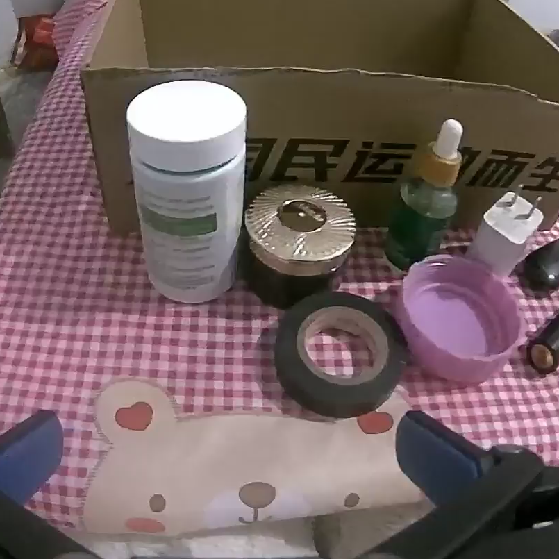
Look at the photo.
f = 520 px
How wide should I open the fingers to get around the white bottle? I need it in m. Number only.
0.046
